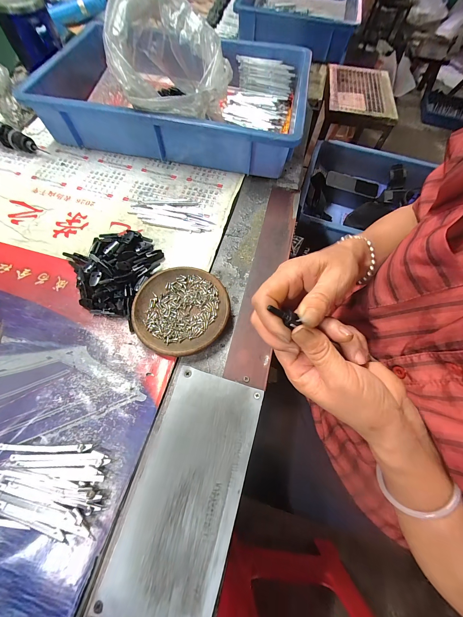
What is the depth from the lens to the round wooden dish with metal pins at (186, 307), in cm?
30.3
